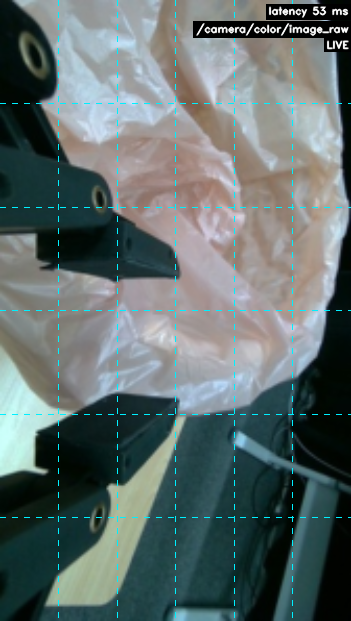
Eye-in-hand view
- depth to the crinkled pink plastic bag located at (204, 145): 21.7cm.
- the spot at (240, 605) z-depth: 158.9cm.
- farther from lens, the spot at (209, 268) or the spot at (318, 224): The spot at (318, 224).
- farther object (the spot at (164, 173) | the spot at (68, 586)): The spot at (68, 586).
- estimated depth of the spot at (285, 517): 179.1cm.
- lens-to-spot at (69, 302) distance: 11.9cm.
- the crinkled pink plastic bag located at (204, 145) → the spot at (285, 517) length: 213.0cm.
